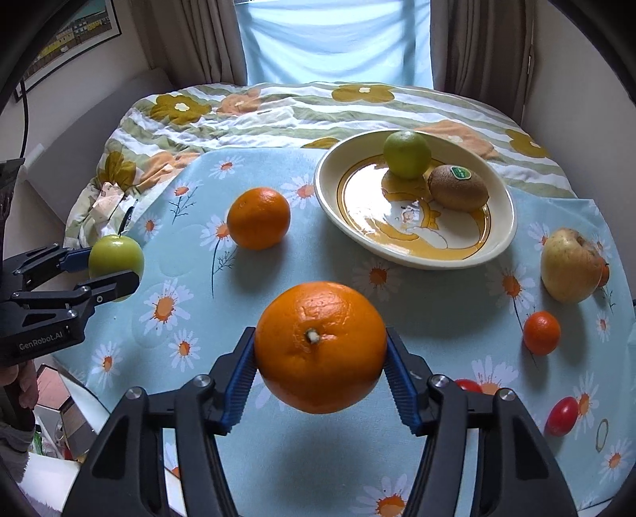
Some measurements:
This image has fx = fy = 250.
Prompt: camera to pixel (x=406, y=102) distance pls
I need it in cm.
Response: About 73.0 centimetres.

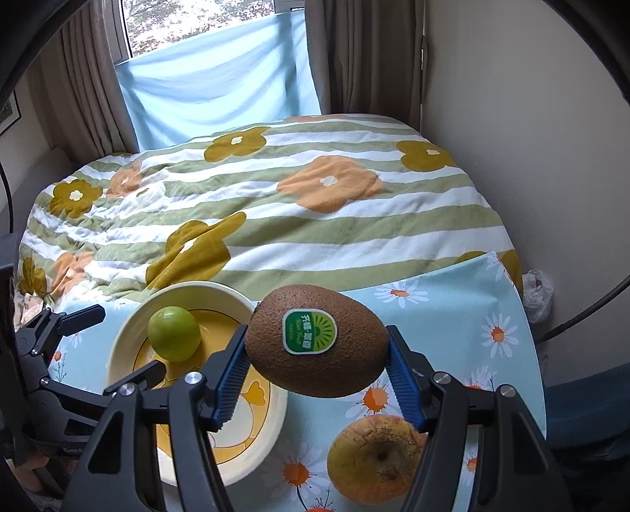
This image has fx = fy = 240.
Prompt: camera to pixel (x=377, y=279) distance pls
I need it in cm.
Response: About 45.7 centimetres.

